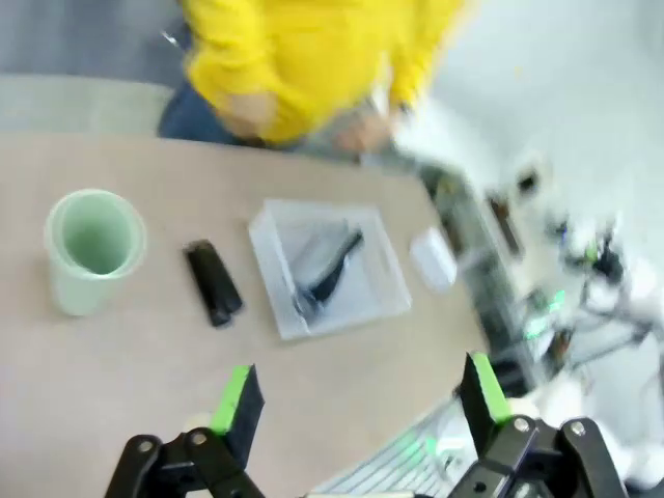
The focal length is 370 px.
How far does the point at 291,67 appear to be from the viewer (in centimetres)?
62.2

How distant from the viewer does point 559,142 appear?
2.99 meters

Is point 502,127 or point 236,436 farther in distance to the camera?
point 502,127

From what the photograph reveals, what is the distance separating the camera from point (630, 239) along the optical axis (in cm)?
266.6

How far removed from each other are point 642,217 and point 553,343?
1674 millimetres

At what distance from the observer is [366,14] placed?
549 millimetres

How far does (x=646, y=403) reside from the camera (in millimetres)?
2517

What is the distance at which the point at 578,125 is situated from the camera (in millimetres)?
2813

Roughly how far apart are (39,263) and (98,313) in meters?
0.10

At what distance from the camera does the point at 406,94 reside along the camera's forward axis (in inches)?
31.45

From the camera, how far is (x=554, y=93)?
2879 mm

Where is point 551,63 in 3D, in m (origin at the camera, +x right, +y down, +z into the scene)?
(1.780, -1.712, 2.470)

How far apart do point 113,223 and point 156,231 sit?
17.4 centimetres

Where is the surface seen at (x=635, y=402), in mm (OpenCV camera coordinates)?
(2818, 1280, 2608)

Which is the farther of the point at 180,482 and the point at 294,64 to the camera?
the point at 294,64

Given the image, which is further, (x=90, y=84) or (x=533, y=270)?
(x=533, y=270)

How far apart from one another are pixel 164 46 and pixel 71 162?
1.89 meters

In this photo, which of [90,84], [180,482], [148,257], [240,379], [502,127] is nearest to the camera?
[180,482]

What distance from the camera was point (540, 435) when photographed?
0.09m

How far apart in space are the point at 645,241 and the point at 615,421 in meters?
1.75

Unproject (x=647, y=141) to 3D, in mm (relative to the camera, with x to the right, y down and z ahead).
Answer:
(2731, -1115, 2374)

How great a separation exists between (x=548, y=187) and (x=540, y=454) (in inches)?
103.90

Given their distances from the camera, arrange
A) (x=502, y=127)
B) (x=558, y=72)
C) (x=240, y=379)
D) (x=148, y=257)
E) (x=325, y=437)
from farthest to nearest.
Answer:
(x=502, y=127), (x=558, y=72), (x=325, y=437), (x=148, y=257), (x=240, y=379)
